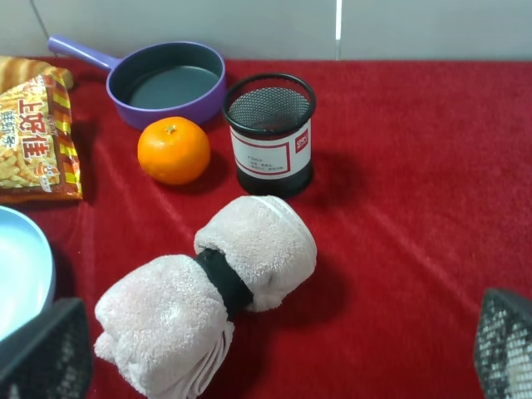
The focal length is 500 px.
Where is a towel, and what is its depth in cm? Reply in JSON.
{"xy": [163, 316], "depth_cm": 35.7}
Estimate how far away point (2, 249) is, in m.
0.489
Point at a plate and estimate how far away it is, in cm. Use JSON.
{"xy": [27, 259], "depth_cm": 47.7}
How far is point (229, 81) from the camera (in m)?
0.655
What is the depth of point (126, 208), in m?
0.521
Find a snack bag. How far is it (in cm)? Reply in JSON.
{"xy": [39, 162], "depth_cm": 51.4}
